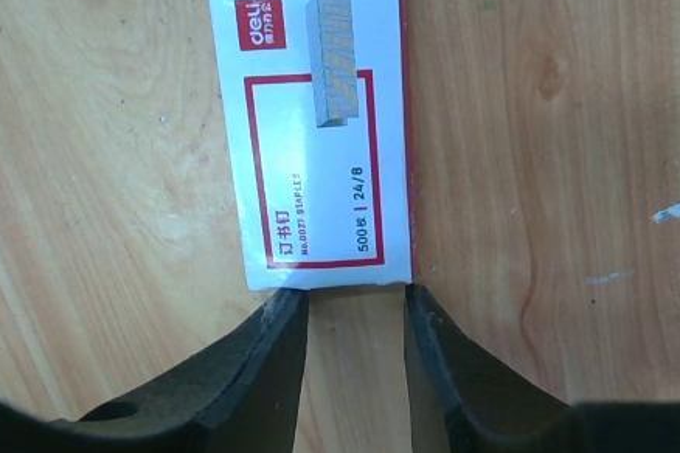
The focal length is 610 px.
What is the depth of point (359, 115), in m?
0.125
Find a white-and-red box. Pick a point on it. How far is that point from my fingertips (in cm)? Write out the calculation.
Where the fingertips would meet: at (354, 299), depth ~ 14.9 cm
White-and-red box: at (320, 188), depth ~ 13.0 cm
Ahead = object depth - fingertip depth = 13.0 - 14.9 = -1.9 cm
Right of the fingertips ~ -0.6 cm
Down from the fingertips ~ -2.6 cm
Straight-line distance = sqrt(ahead**2 + right**2 + down**2) = sqrt((-1.9)**2 + (-0.6)**2 + (-2.6)**2) = 3.3 cm
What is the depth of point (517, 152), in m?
0.138
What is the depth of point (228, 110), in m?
0.126
